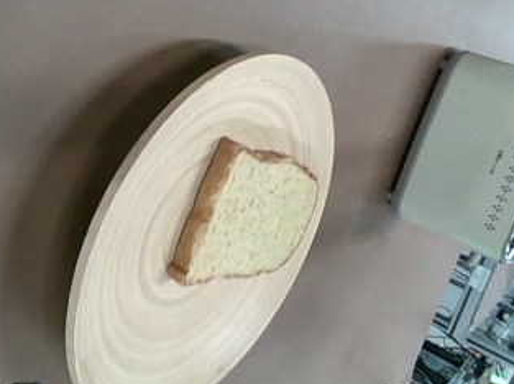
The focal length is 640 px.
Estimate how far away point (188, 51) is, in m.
0.429
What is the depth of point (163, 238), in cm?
46.4
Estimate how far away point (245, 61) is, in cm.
40.7
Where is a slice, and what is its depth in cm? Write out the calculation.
Pixel: (252, 214)
Opposite edges: (226, 277), (275, 153)
Size in pixels = √((275 - 226)² + (277 - 153)²) = 133 px
Actual size ≈ 10.9 cm
Depth = focal length × actual size / size in pixels = 640 × 10.9 / 133 = 52.5 cm
